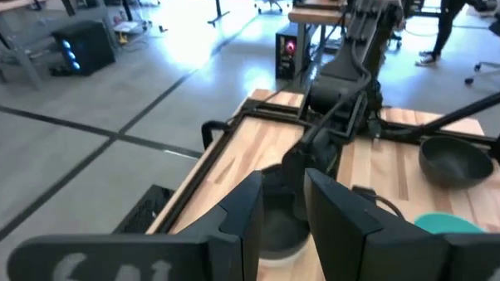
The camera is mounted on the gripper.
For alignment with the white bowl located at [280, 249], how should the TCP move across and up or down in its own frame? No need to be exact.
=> 3 cm right, then 29 cm down
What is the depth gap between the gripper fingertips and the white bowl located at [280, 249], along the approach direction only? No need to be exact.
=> 27 cm
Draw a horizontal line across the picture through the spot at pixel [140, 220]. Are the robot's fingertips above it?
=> yes
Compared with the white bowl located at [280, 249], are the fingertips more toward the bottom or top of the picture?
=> top
